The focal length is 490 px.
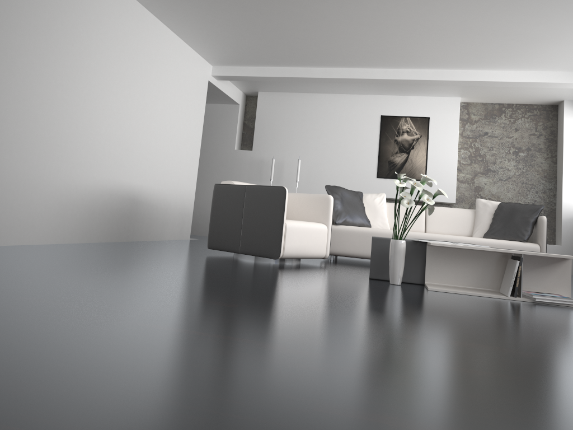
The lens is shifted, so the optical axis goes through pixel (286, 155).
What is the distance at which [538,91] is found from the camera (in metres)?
6.94

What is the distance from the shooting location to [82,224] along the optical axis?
449cm

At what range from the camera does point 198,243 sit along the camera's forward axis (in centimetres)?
601

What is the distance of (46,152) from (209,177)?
14.5 ft

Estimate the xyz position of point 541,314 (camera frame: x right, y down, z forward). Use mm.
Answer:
(1379, 855, 2659)

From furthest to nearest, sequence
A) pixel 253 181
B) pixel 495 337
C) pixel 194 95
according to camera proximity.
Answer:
1. pixel 253 181
2. pixel 194 95
3. pixel 495 337

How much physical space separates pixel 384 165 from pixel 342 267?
3.51 m

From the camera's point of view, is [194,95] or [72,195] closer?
[72,195]

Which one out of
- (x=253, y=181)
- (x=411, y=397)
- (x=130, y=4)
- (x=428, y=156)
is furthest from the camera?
(x=253, y=181)

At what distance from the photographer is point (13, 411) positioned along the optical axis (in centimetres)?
85

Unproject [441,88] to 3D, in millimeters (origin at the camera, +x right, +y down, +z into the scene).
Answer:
(2272, -985, 7236)

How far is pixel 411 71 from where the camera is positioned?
6491mm

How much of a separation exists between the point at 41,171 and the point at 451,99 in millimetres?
5896

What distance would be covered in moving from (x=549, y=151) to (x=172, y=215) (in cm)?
561

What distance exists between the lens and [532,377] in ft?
4.52

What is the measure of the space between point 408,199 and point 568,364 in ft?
5.86

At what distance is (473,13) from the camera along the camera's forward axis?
4.72 meters

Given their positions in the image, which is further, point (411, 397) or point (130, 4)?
point (130, 4)

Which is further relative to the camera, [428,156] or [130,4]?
[428,156]

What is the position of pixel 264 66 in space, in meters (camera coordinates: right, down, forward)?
(-0.31, -1.26, 6.98)

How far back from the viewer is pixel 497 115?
769 cm

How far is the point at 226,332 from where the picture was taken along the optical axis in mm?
1578

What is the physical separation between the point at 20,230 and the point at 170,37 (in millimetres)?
2979
